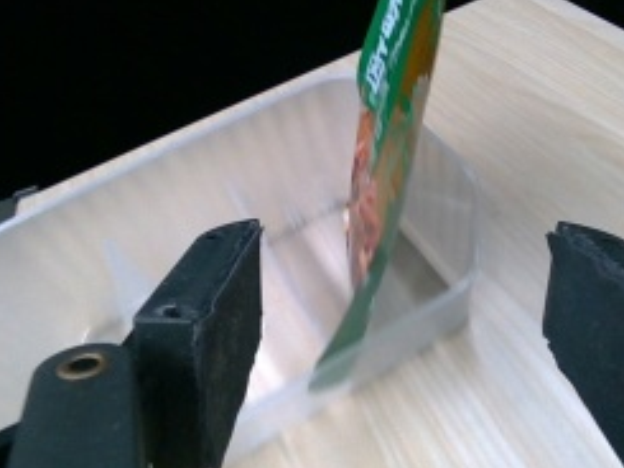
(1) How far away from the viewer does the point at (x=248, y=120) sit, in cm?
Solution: ~31.6 centimetres
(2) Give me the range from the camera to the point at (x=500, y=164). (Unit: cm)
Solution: ~37.3 centimetres
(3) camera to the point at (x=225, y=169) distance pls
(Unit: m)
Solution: ~0.327 metres
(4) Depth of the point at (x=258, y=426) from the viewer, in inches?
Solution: ~10.3 inches
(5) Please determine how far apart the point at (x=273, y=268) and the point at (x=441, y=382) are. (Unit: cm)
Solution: ~12.9 centimetres
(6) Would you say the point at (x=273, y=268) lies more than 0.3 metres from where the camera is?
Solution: Yes
